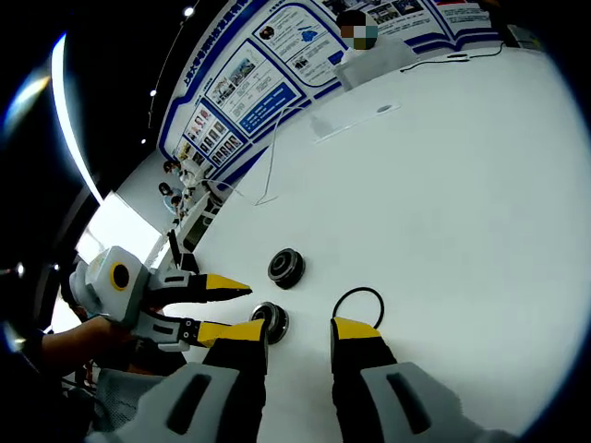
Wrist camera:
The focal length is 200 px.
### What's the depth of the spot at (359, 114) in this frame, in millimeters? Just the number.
437

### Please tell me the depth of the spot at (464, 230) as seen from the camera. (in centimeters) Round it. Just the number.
11

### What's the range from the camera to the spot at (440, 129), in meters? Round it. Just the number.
0.20

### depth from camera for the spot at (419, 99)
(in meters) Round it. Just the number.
0.29

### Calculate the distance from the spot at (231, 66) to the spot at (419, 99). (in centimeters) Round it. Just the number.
250

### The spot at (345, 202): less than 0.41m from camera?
yes

